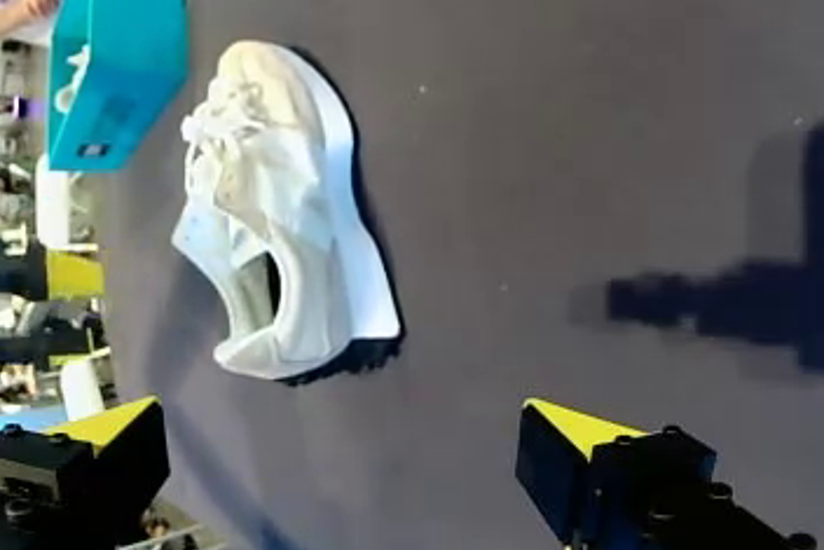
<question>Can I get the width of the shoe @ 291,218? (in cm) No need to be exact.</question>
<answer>around 14 cm</answer>
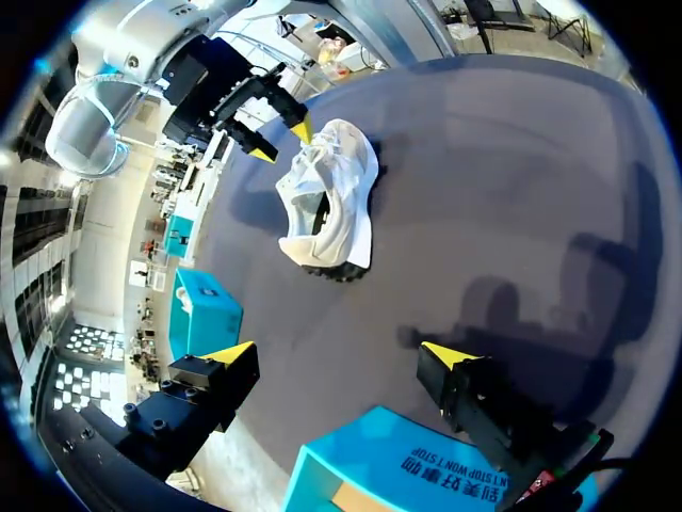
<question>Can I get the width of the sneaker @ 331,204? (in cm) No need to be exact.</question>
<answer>around 13 cm</answer>
